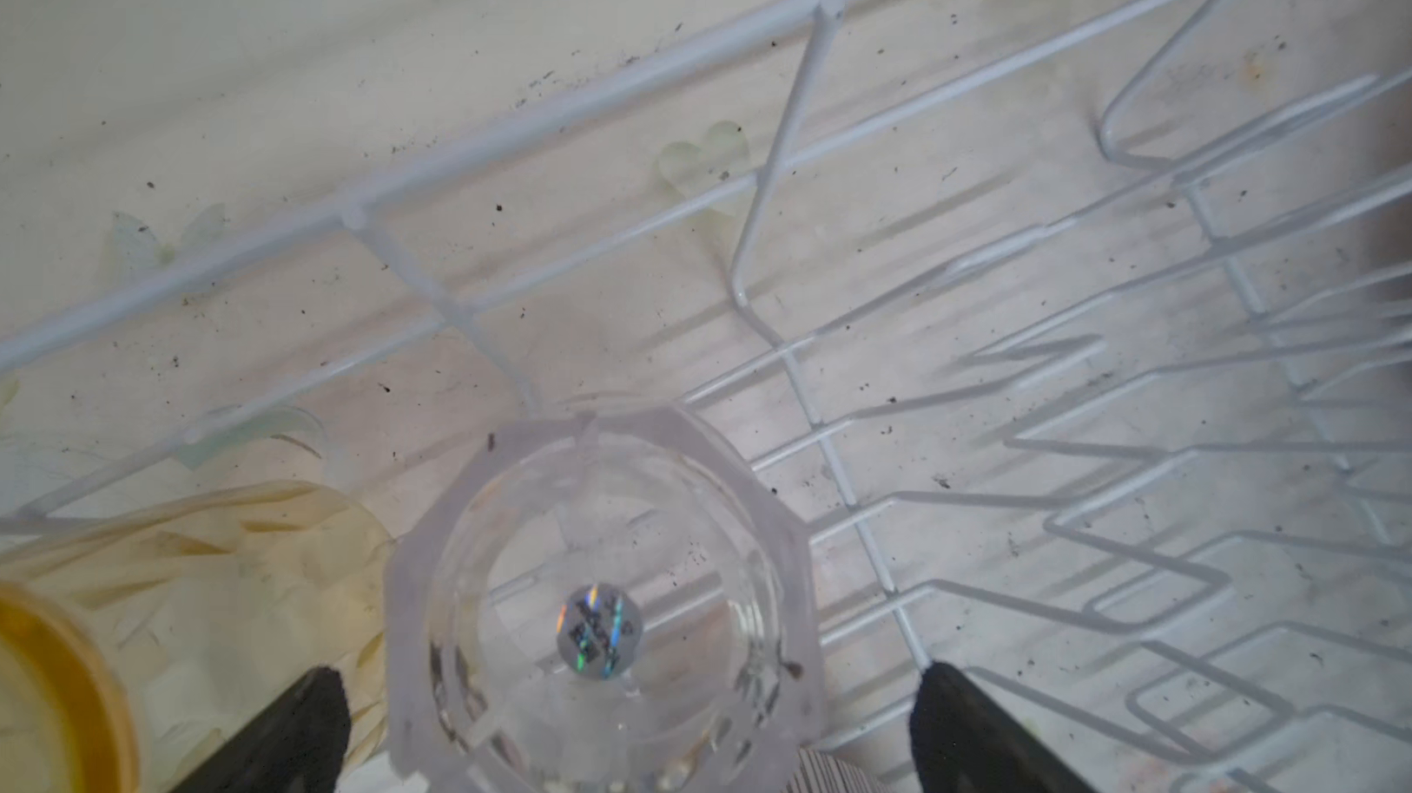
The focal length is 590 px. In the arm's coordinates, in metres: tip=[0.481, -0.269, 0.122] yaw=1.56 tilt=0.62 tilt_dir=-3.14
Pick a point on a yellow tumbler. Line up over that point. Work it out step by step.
Yellow tumbler: pixel (1, 681)
Going straight down, the gripper lands at: (628, 708)
Offset right in the image ≈ -0.089 m
Offset up in the image ≈ 0.008 m
Image right, in the arm's axes = (cos(yaw), sin(yaw)) = (cos(1.56), sin(1.56)) = (0.011, 1.000)
Image up, in the arm's axes = (-sin(yaw), cos(yaw)) = (-1.000, 0.011)
Move = offset right * image right + offset up * image up = -0.089 * (0.011, 1.000) + 0.008 * (-1.000, 0.011) = (-0.009, -0.089) m
Goal = tip + move = (0.481, -0.269) + (-0.009, -0.089) = (0.472, -0.358) m
Distance to move = sqrt((-0.009)^2 + (-0.089)^2) = 0.089 m
Lined up before moving (within 0.02 m)? 0.089 >= 0.02, so no
